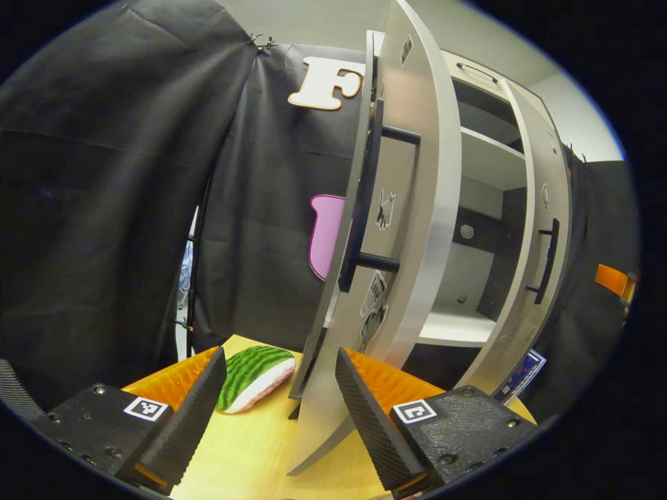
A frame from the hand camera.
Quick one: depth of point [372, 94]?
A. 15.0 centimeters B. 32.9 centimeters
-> B
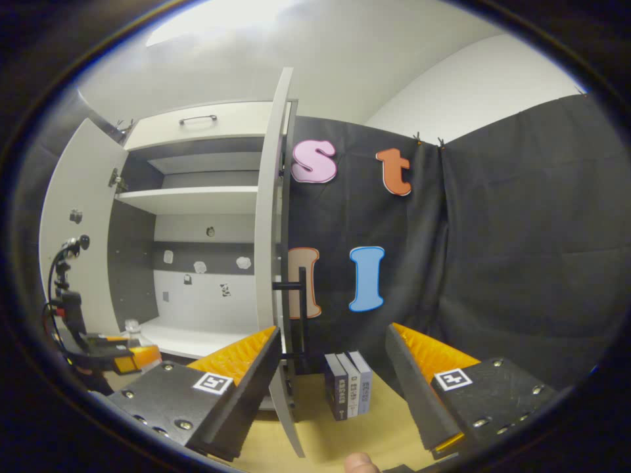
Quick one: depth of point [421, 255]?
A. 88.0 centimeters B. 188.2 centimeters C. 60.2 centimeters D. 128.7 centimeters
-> A
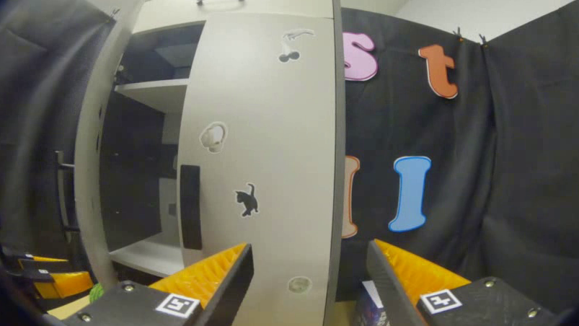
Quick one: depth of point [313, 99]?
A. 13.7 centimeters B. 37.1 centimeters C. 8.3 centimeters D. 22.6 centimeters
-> B
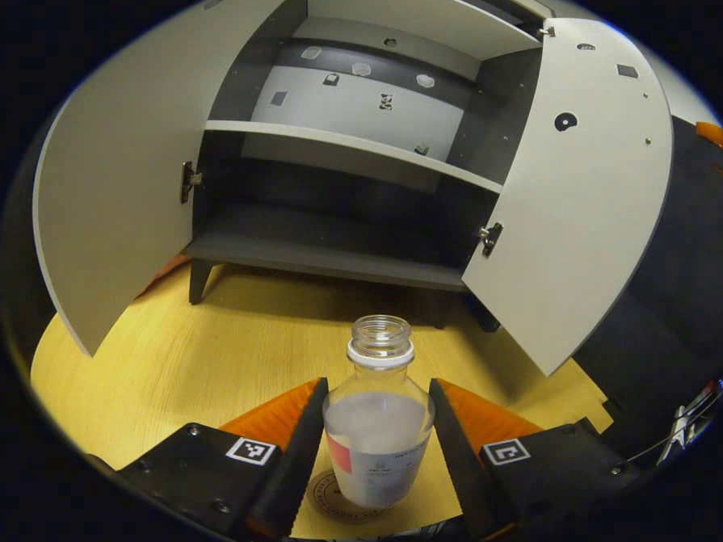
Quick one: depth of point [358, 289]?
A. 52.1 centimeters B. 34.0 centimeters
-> A
